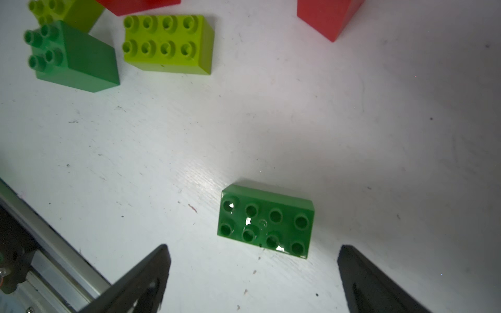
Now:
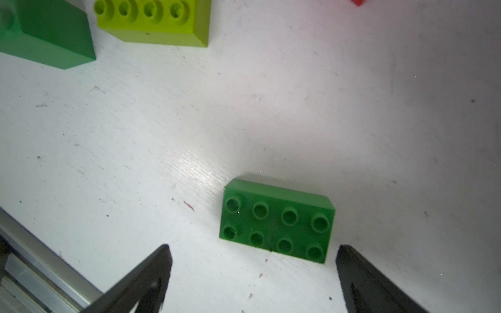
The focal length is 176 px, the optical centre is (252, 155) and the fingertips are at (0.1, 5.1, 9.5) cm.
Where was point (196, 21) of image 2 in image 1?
[201, 57]
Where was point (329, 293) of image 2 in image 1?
[315, 289]
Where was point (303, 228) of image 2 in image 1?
[287, 226]
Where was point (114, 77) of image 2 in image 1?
[134, 98]
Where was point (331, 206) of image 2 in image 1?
[312, 208]
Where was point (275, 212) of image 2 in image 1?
[263, 212]
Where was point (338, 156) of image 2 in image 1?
[319, 165]
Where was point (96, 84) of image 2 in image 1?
[118, 104]
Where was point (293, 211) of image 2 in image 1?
[279, 211]
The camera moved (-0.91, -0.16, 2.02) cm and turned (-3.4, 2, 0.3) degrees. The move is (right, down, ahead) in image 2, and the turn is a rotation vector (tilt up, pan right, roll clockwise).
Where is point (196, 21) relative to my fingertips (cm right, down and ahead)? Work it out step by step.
In image 1: (201, 57)
Lens distortion: small
With the camera's turn undone = (201, 57) rotated by (3.4, -2, -0.3) degrees = (192, 42)
Shift in y = 42 − 21 = 21 px
Pixels from centre = 42 − 155 = -113 px
Depth = (focal length × move down − pixels from centre × move ahead) ÷ shift = (176 × (-0.16) − (-113) × 2.02) ÷ 21 = (-28.16 − (-228.26)) ÷ 21 = 200.1 ÷ 21 = 9.5 cm
Right of the camera ≈ -3.0 cm
Down from the camera ≈ -6.8 cm
Offset = (right, down, depth) − fingertips = (-3.0, -6.8, 9.5) − (0.1, 5.1, 9.5) = (-3.1, -11.9, 0.0) cm
Between the fingers? no
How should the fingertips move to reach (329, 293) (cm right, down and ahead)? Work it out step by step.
In image 1: (315, 289)
Lens distortion: small
With the camera's turn undone = (315, 289) rotated by (3.4, -2, -0.3) degrees = (306, 272)
Shift in x = 306 − 329 = -23 px
Pixels from centre = 306 − 252 = 54 px
Depth = (focal length × move right − pixels from centre × move ahead) ÷ shift = (176 × (-0.91) − 54 × 2.02) ÷ (-23) = (-160.16 − 109.08) ÷ (-23) = -269.24 ÷ (-23) = 11.7 cm
Right of the camera ≈ 5.1 cm
Down from the camera ≈ 8.6 cm
Offset = (right, down, depth) − fingertips = (5.1, 8.6, 11.7) − (0.1, 5.1, 9.5) = (5.0, 3.5, 2.2) cm
Between the fingers? no
